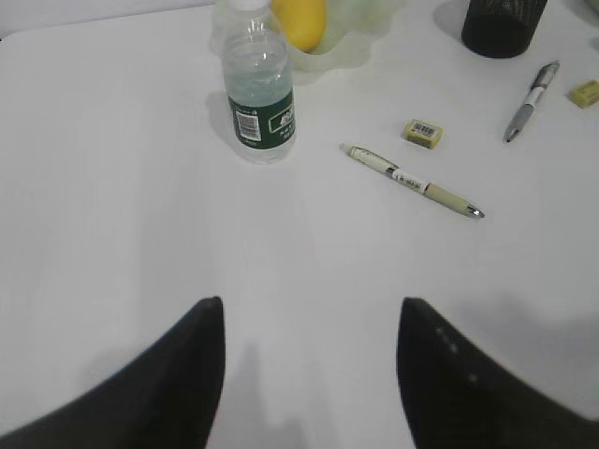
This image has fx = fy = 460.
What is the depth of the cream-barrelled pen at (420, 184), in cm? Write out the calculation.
Physical size ~ 15.1 cm
Edge pixels: (341, 144), (483, 217)
Size in the image = sqrt((483 - 341)**2 + (217 - 144)**2) = 160 px
Depth = focal length * physical size / size in the image = 460 * 15.1 / 160 = 43.4 cm
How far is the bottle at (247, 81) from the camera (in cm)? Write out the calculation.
Physical size ~ 5.6 cm
Edge pixels: (224, 84), (290, 76)
Size in the image = sqrt((290 - 224)**2 + (84 - 76)**2) = 66 px
Depth = focal length * physical size / size in the image = 460 * 5.6 / 66 = 39.0 cm
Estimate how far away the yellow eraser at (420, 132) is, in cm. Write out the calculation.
Physical size ~ 3.4 cm
Edge pixels: (405, 128), (439, 139)
Size in the image = sqrt((439 - 405)**2 + (139 - 128)**2) = 36 px
Depth = focal length * physical size / size in the image = 460 * 3.4 / 36 = 43.4 cm
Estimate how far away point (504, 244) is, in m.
0.392
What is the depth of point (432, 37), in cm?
56.1
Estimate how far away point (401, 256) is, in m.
0.389
